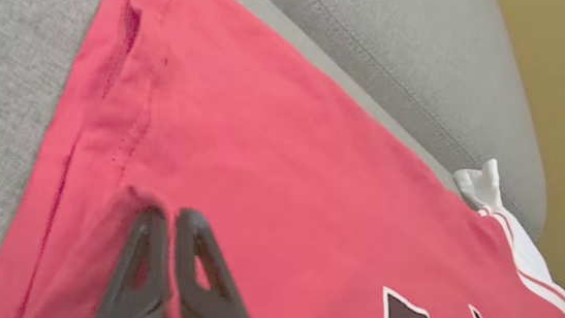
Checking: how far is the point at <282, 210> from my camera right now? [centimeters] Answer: 18.5 cm
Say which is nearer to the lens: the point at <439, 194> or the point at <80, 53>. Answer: The point at <80, 53>
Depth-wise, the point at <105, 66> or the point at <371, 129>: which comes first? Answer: The point at <105, 66>
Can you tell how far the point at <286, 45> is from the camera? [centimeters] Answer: 24.1 cm
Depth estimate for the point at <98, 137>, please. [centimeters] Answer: 13.3 cm
